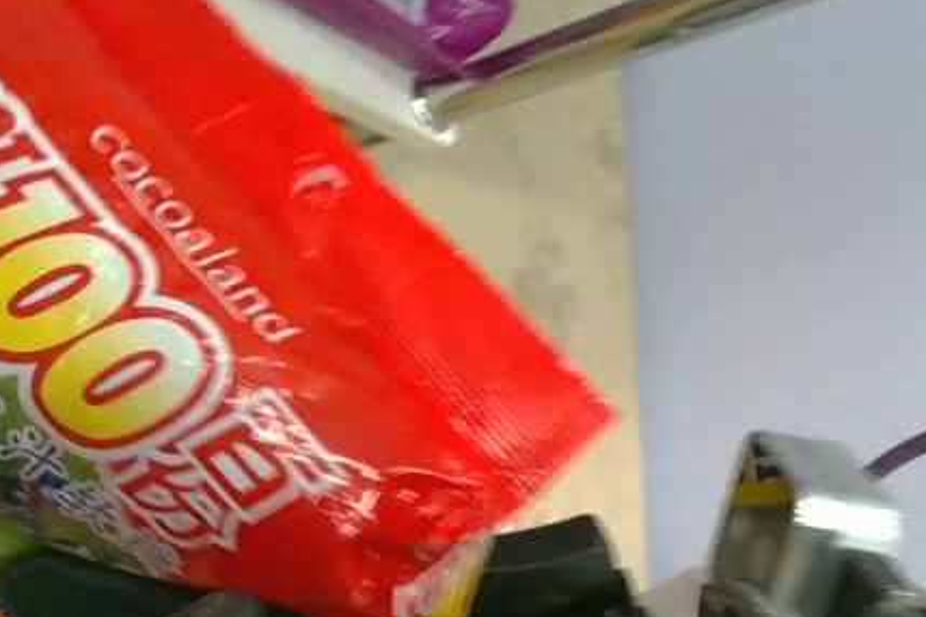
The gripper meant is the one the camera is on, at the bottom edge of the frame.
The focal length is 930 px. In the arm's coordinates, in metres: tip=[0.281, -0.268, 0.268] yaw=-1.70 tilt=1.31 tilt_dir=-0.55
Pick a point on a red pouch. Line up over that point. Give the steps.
Red pouch: pixel (83, 322)
Spot straight below the gripper: (404, 609)
Offset right in the picture: about -0.050 m
Offset up in the picture: about 0.039 m
Picture right, in the arm's axes = (cos(yaw), sin(yaw)) = (cos(-1.70), sin(-1.70)) = (-0.129, -0.992)
Picture up, in the arm's axes = (-sin(yaw), cos(yaw)) = (0.992, -0.129)
Move = offset right * picture right + offset up * picture up = -0.050 * (-0.129, -0.992) + 0.039 * (0.992, -0.129) = (0.045, 0.045) m
Goal = tip + move = (0.281, -0.268) + (0.045, 0.045) = (0.326, -0.223) m
Distance to move = sqrt(0.045^2 + 0.045^2) = 0.064 m
Lined up before moving (within 0.02 m)? 0.064 >= 0.02, so no
